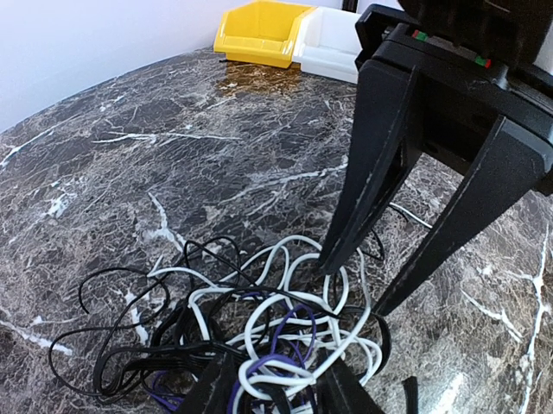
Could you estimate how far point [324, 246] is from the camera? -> 11.2 cm
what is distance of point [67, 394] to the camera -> 12.9 cm
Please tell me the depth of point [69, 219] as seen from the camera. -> 21.7 cm
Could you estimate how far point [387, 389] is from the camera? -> 14.6 cm
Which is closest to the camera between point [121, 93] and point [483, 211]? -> point [483, 211]
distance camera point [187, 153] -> 27.6 cm
